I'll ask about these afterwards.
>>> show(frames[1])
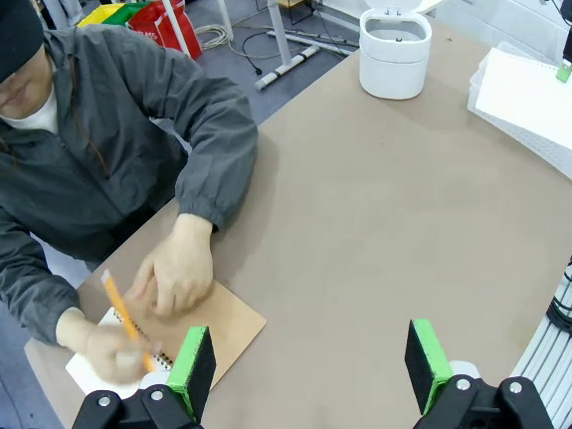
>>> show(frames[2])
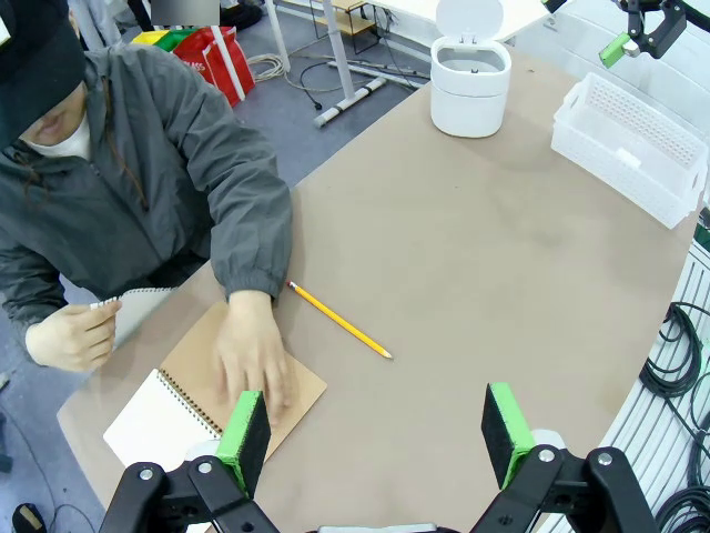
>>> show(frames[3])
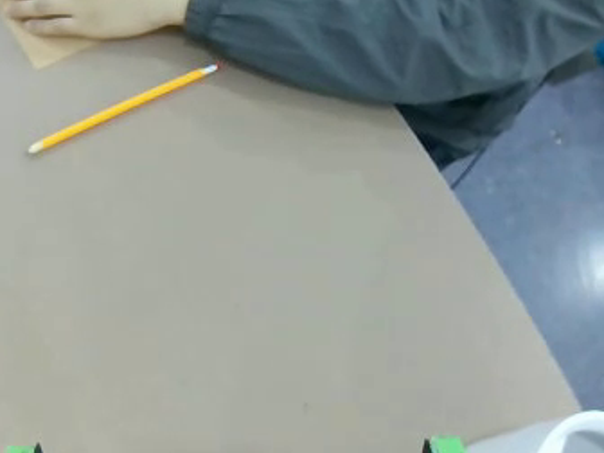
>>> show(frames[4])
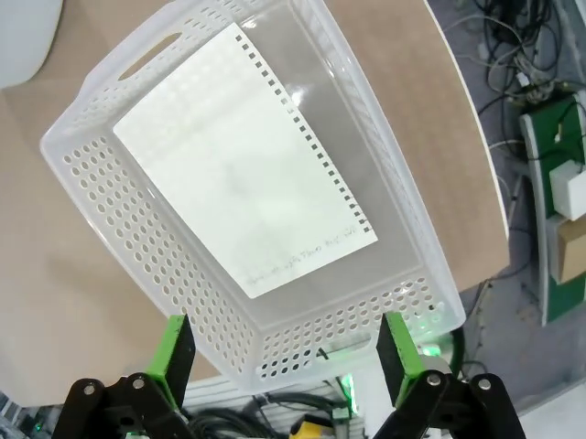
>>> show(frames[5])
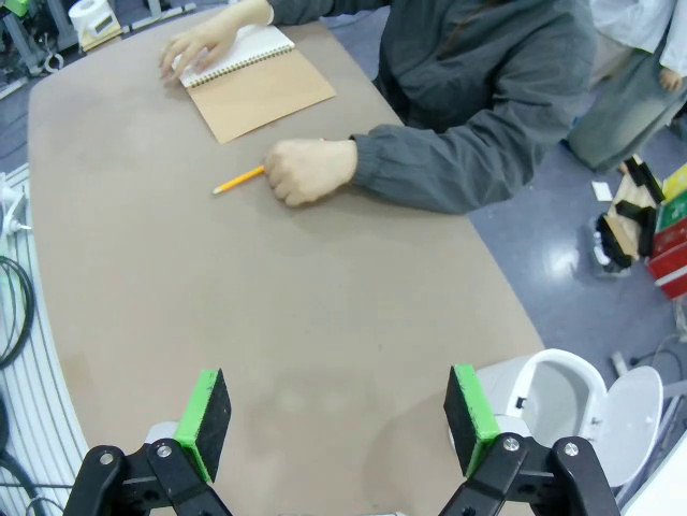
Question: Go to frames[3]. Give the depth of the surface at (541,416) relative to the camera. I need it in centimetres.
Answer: The estimated depth of the surface at (541,416) from the camera is 49.3cm.

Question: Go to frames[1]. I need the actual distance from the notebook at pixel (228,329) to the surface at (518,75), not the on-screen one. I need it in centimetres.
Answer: The segment joining the notebook at pixel (228,329) and the surface at (518,75) has a length of 65.1cm.

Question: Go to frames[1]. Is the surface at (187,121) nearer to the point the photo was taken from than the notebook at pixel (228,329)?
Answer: no

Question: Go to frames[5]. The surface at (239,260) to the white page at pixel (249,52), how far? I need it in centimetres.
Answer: Between the surface at (239,260) and the white page at pixel (249,52), the distance is 39.4cm.

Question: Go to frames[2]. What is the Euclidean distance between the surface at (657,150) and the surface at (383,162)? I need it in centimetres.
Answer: The direct distance between the surface at (657,150) and the surface at (383,162) works out to 55.7cm.

